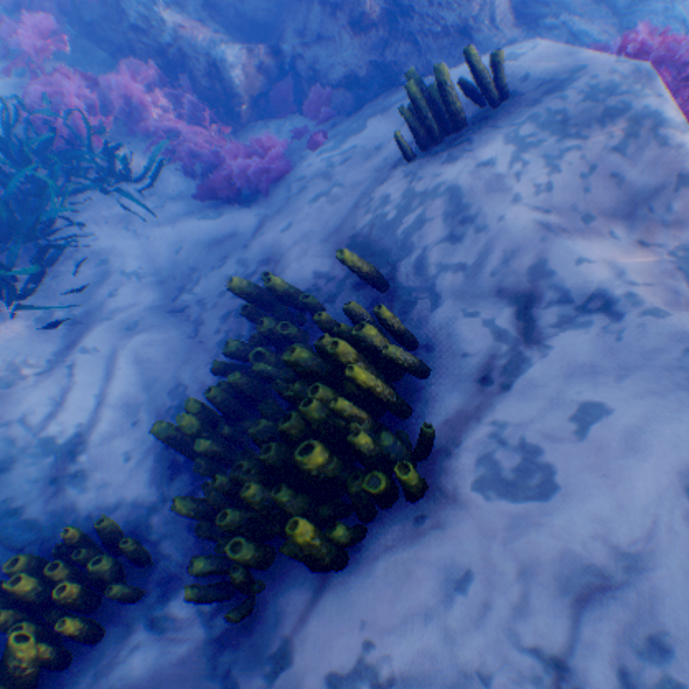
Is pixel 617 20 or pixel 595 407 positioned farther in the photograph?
pixel 617 20

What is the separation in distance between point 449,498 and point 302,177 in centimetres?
519

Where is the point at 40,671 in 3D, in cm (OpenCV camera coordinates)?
(-180, 197, 351)

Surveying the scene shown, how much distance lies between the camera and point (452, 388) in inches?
144

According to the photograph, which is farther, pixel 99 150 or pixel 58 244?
pixel 99 150

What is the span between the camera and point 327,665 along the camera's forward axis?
2.88 metres

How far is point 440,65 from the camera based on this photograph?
444 cm

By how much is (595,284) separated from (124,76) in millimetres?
8021

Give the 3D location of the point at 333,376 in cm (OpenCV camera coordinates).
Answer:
(-5, 22, 378)

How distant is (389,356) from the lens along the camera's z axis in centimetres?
361

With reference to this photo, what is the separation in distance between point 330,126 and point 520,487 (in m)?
7.06

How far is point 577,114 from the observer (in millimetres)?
4167

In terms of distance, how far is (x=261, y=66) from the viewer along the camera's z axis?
8342mm

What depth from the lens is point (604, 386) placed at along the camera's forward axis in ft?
9.76

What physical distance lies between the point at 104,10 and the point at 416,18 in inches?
203

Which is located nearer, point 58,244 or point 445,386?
point 445,386

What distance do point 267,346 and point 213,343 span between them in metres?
0.87

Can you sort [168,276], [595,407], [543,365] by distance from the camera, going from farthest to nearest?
[168,276] → [543,365] → [595,407]

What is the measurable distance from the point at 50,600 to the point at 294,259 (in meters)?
3.46

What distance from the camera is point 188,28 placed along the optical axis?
825 centimetres

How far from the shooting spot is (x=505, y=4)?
7446mm

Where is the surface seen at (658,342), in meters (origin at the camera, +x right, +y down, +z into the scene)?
(1.91, -0.02, 3.00)

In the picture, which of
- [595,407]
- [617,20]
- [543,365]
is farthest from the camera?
[617,20]
